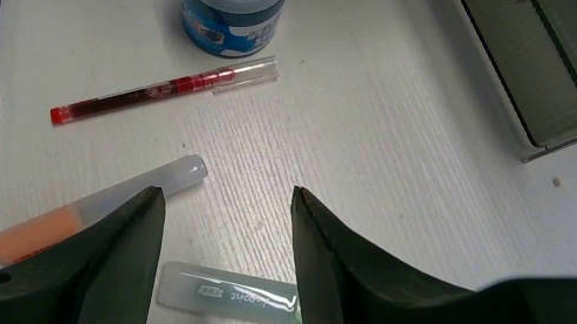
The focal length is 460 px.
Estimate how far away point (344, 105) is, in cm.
30.0
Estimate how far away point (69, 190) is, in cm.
26.3
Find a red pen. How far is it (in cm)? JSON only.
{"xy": [252, 71], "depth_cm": 29.3}
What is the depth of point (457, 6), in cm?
33.4
